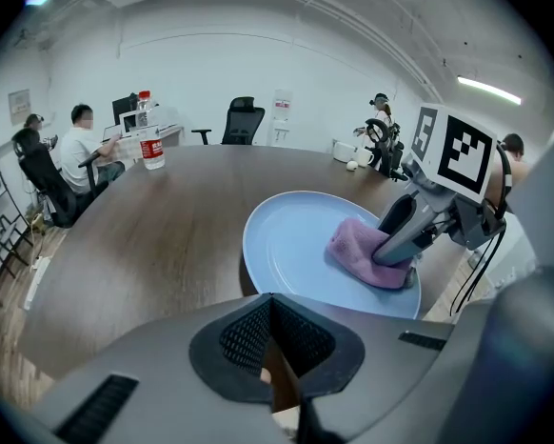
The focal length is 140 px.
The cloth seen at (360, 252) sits 17.2 centimeters from the camera.
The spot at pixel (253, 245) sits 16.9 centimeters from the camera.
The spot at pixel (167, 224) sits 20.0 centimeters from the camera.
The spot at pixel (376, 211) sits 35.5 centimeters from the camera.
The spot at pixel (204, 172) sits 36.0 centimeters from the camera.
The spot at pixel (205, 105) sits 185.6 centimeters from the camera.
